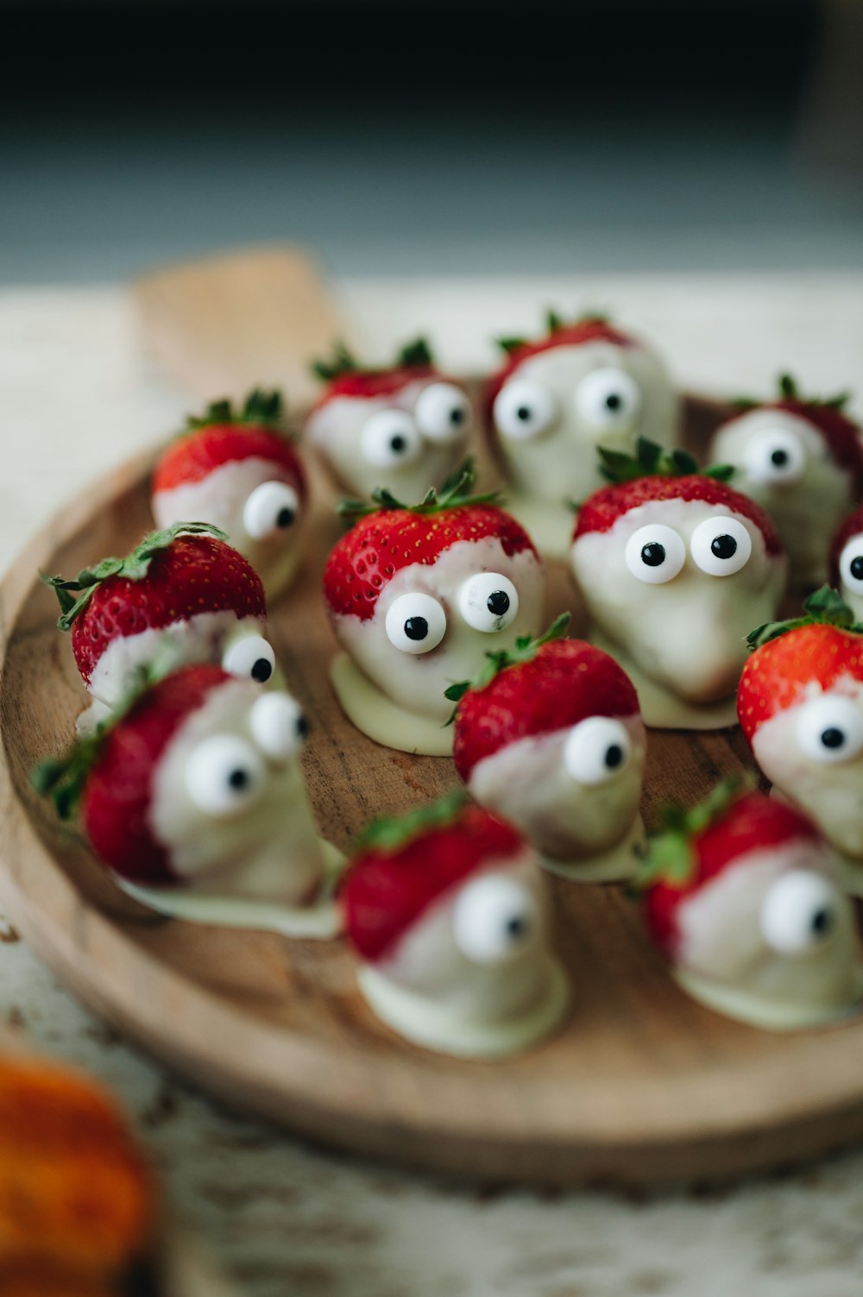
Where along the depth axis is the candy eye at <494, 920>, counting from the camera, in metres?
Answer: 0.323m.
Could you tell me the width of the candy eye at <494, 920>, in metres?
Answer: 0.013m.
How much jaw opening does the dipped strawberry at <204, 804> require, in metres?
Answer: 0.040m.
Q: distance between the red strawberry at <154, 590> and the dipped strawberry at <204, 804>, in metres?
Answer: 0.052m.
Need depth of the red strawberry at <154, 590> from the camera. Answer in metres.
Answer: 0.377m.
